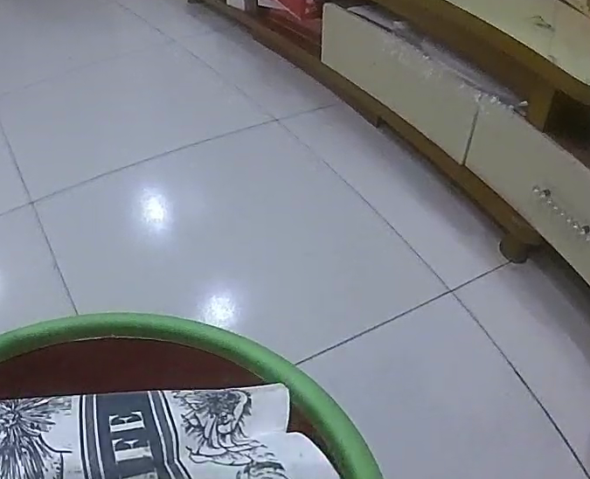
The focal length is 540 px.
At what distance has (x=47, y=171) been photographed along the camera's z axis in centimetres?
112.9

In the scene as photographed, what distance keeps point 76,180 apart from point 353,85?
27.35 inches

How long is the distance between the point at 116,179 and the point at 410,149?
0.674m

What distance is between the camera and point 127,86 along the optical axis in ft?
4.637

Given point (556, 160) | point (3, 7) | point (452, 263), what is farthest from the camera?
point (3, 7)

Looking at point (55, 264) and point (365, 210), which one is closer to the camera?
point (55, 264)

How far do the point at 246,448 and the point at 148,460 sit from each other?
0.81 inches

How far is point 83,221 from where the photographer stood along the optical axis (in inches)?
39.64

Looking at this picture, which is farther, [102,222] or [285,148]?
[285,148]

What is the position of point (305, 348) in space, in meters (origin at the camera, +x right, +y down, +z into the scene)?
(0.018, 0.169, 0.833)

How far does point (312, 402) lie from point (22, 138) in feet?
4.156

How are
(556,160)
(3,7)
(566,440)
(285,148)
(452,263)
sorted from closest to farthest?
(566,440)
(556,160)
(452,263)
(285,148)
(3,7)

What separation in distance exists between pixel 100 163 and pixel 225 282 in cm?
46.4

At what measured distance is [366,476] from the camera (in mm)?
199

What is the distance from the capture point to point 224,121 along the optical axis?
1.282 metres

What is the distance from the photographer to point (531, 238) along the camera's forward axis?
3.183ft

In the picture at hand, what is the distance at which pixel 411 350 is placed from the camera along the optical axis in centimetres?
85.0

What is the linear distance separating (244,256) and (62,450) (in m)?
0.875

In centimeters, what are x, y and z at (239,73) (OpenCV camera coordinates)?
(-13.3, -47.1, 147.1)

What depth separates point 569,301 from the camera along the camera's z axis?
0.965m

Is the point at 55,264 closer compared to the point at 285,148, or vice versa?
the point at 55,264

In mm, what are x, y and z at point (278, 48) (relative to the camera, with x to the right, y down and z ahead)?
(-22, -571, 1538)

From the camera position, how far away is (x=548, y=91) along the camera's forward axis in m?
0.826
